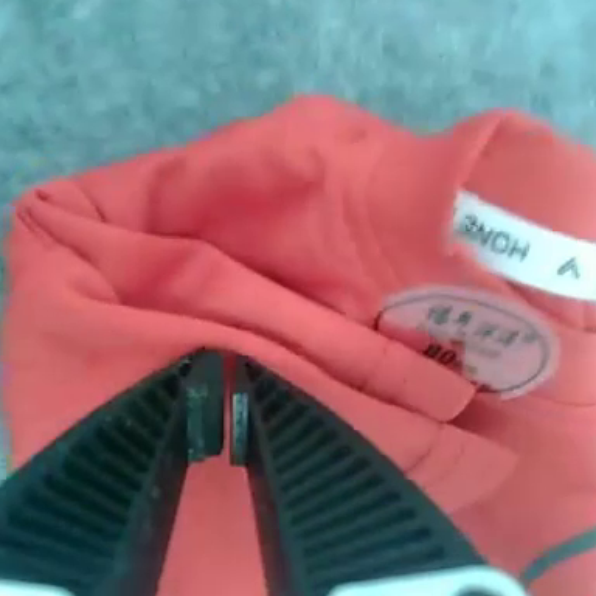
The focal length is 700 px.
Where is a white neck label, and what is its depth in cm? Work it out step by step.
Location: (545, 259)
Endpoints: (518, 281), (539, 226)
Apparent size = √((539 − 518)² + (281 − 226)²) = 59 px
Physical size ≈ 1.1 cm
Depth = focal length × physical size ÷ apparent size = 700 × 1.1 ÷ 59 = 13.1 cm
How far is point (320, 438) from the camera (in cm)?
10.7
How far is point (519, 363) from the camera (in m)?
0.139
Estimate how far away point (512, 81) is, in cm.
13.9
